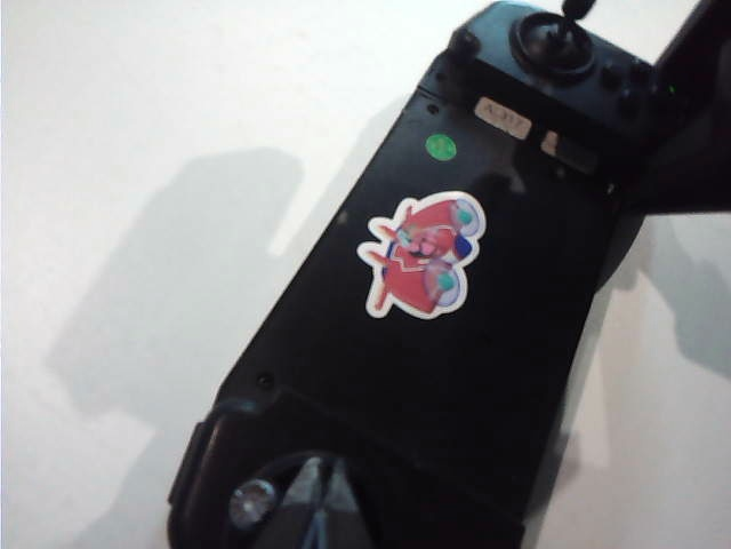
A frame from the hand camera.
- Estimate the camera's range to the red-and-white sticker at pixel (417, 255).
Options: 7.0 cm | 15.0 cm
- 15.0 cm
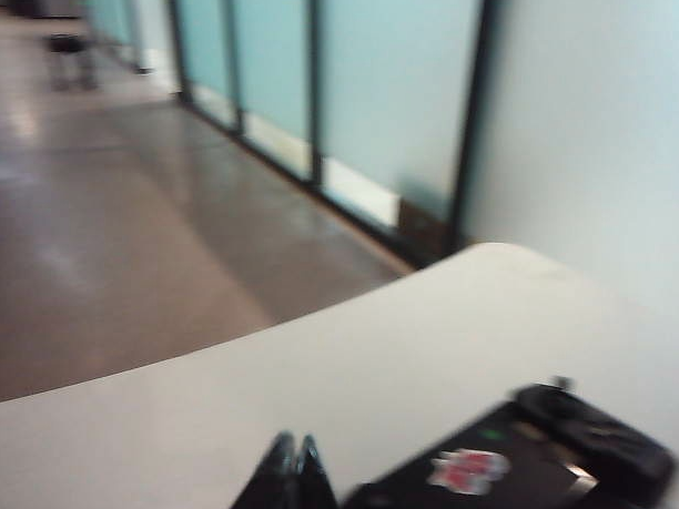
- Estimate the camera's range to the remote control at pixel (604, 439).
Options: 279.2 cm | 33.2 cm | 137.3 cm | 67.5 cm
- 33.2 cm
